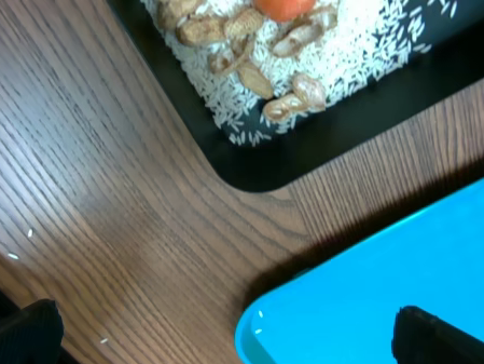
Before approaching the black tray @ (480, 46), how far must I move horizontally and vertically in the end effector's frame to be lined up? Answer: Aligning the claw with the black tray @ (480, 46) in gripper coordinates takes 12.3 cm to the right and 6.3 cm up.
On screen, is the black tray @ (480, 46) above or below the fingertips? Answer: In the image, the black tray @ (480, 46) is above the fingertips.
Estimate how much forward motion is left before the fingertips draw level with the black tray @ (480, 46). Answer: 11.4 cm along the approach axis.
